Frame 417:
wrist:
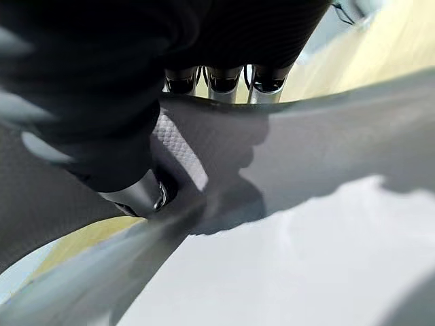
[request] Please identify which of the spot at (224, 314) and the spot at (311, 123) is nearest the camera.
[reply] spot at (224, 314)
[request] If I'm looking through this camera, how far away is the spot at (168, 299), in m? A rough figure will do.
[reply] 0.08
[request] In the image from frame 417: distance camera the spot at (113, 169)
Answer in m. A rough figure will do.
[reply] 0.06
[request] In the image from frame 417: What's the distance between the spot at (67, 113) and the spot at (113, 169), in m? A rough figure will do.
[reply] 0.02
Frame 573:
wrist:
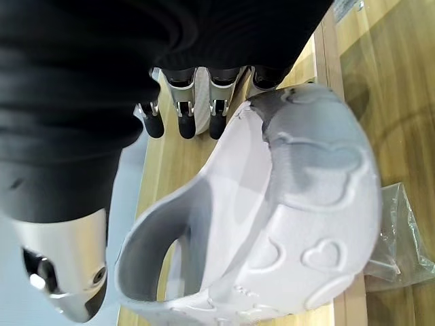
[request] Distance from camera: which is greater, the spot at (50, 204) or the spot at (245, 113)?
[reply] spot at (245, 113)
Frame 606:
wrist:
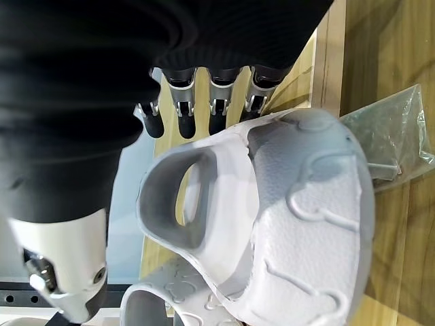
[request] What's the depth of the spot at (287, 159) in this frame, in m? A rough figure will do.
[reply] 0.08
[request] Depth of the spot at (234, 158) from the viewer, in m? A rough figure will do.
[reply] 0.11
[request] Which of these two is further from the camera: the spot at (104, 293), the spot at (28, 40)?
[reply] spot at (104, 293)
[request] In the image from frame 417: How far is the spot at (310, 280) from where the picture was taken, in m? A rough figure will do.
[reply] 0.07
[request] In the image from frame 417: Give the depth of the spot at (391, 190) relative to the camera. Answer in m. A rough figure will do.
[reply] 0.08
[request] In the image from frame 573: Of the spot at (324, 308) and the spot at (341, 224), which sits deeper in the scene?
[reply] spot at (324, 308)
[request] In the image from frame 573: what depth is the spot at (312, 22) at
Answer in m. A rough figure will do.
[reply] 0.07
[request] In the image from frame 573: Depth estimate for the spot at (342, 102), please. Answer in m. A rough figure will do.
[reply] 0.07
